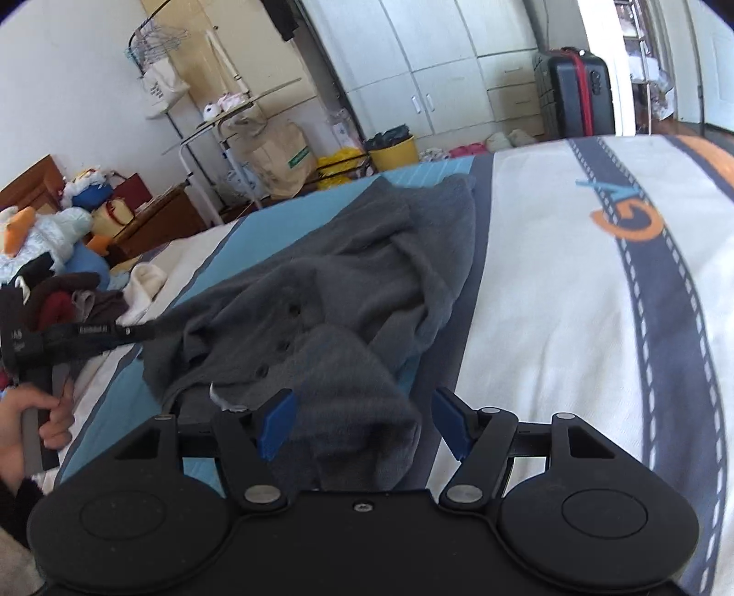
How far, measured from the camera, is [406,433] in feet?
0.491

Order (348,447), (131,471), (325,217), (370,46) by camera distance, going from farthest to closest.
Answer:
(370,46)
(325,217)
(348,447)
(131,471)

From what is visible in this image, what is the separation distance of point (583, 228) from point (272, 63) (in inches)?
77.11

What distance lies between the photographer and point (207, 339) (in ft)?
0.842

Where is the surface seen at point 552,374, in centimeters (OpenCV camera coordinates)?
(11.3, 3.3, 17.8)

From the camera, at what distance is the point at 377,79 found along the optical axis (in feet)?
4.650

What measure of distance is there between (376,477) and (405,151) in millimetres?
1514

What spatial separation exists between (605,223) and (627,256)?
0.049 meters

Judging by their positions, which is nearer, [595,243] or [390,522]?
[390,522]

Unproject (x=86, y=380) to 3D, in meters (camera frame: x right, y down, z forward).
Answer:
(-0.405, 0.090, 0.377)

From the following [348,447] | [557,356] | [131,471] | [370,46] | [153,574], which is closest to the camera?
[153,574]

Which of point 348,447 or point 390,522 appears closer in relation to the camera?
point 390,522

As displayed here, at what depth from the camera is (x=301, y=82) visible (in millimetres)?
1541

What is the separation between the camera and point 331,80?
161.0cm

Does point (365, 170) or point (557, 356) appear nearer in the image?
point (557, 356)

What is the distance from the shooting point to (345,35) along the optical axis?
1251 millimetres

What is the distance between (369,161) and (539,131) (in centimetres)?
98.4

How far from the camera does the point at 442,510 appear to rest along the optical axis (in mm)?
53

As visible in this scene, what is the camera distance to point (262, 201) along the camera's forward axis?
67.10 inches

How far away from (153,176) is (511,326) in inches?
74.89

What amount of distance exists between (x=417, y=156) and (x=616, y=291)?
1.500 meters

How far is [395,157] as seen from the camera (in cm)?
139.7

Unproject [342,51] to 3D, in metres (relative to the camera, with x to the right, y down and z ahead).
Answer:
(-0.094, -1.347, 1.317)
